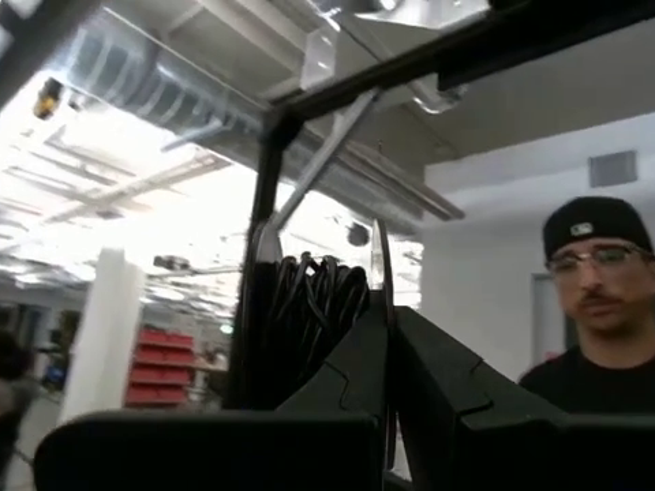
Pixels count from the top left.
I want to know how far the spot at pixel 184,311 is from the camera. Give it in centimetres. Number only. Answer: 520.0
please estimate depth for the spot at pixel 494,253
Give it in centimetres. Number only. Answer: 347.1
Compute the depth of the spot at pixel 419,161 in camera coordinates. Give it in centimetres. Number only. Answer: 376.4
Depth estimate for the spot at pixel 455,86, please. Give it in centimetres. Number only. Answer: 58.7
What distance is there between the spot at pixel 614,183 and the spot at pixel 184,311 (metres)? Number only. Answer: 4.442
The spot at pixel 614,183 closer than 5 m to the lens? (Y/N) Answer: Y
